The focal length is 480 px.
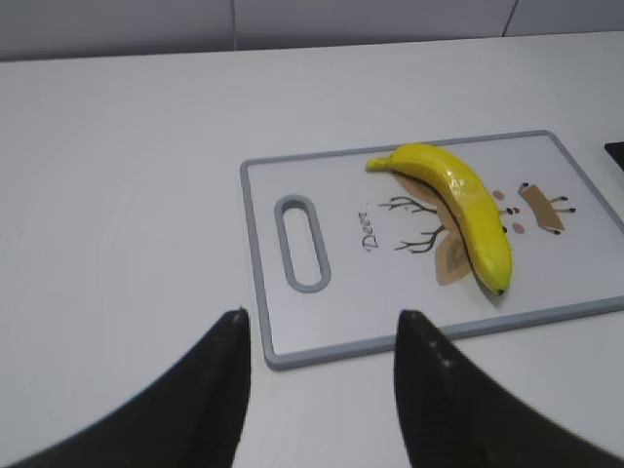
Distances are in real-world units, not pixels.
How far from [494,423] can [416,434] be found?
32 mm

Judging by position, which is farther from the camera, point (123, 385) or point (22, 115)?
point (22, 115)

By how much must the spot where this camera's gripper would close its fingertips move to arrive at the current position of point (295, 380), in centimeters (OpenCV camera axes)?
(-1.6, 9.0, 24.5)

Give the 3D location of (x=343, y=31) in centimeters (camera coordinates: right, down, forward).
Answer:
(4.1, -26.3, 67.0)

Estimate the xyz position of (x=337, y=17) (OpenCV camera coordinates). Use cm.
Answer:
(3.2, -27.5, 65.2)

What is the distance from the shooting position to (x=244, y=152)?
1.709 ft

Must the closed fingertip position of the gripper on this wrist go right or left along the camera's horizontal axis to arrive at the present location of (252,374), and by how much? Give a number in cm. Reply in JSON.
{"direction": "left", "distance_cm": 5.0}

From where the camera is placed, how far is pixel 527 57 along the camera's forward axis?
651 millimetres

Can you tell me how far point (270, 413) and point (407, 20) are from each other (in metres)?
0.553

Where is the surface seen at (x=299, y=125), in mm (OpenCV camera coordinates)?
(-17, -110, 552)

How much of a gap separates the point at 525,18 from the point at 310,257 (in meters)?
0.495

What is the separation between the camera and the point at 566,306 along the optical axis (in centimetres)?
40.4

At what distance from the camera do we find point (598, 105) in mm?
584

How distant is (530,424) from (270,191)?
421 mm

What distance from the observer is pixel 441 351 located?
0.095 meters

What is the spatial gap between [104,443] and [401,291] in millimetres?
361

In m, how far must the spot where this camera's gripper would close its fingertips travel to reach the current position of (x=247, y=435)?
0.254

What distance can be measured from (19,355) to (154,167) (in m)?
0.215

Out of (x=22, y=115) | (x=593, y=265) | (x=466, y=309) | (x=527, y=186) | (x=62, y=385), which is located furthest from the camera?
(x=22, y=115)

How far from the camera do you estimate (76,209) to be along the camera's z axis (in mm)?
465

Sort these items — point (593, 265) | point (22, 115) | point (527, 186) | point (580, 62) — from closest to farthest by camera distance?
point (593, 265), point (527, 186), point (22, 115), point (580, 62)

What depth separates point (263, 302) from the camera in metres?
0.400

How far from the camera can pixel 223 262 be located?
42.9cm

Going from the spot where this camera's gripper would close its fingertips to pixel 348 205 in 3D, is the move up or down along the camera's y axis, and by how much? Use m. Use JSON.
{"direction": "up", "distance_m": 0.047}

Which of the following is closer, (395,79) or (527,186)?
(527,186)

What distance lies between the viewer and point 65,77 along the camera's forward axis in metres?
0.601

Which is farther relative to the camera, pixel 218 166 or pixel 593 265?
pixel 218 166
